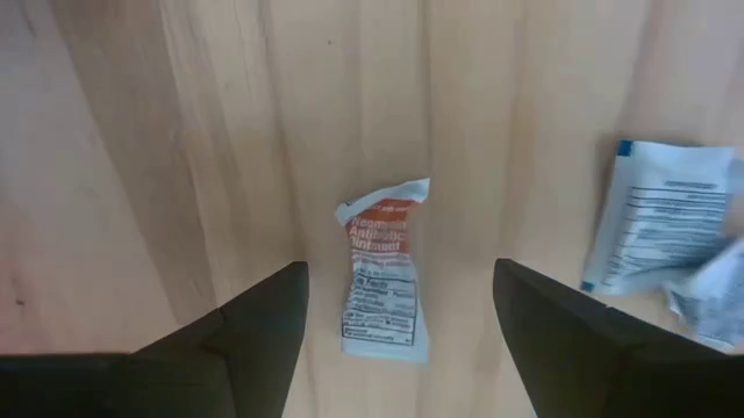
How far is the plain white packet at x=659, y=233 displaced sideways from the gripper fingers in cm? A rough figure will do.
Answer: right by 7
